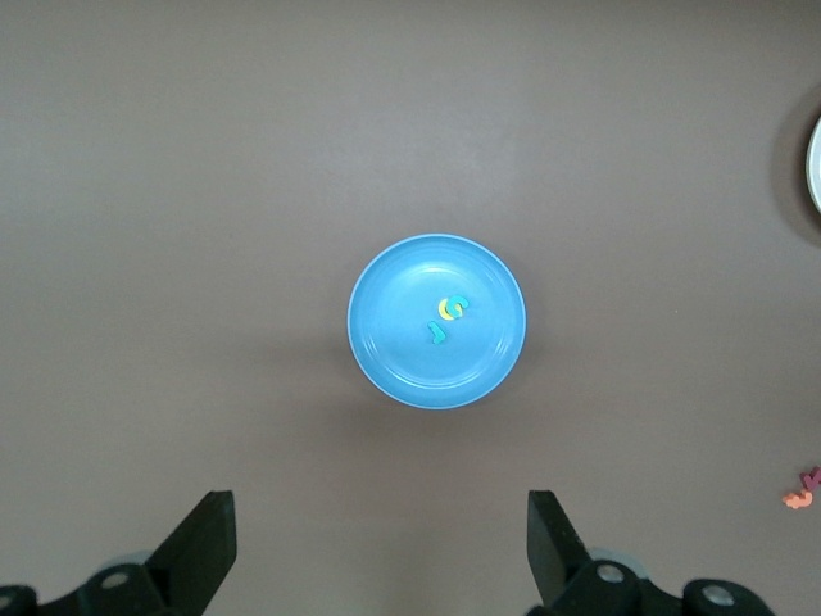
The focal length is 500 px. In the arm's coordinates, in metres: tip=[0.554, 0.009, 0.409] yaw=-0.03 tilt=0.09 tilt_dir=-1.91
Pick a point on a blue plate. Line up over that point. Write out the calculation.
Blue plate: at (438, 320)
Where the gripper would land: (415, 304)
Gap right in the image ≈ 0.025 m
Gap up in the image ≈ -0.018 m
Image right, in the arm's axes = (cos(yaw), sin(yaw)) = (cos(-0.03), sin(-0.03)) = (1.000, -0.030)
Image up, in the arm's axes = (-sin(yaw), cos(yaw)) = (0.030, 1.000)
Move = gap right * image right + gap up * image up = 0.025 * (1.000, -0.030) + (-0.018) * (0.030, 1.000) = (0.024, -0.019) m
New position = tip + move = (0.554, 0.009) + (0.024, -0.019) = (0.578, -0.010) m
Length of the move = sqrt(0.024^2 + (-0.019)^2) = 0.031 m
Lined up before the move (within 0.02 m)? 0.031 >= 0.02, so no
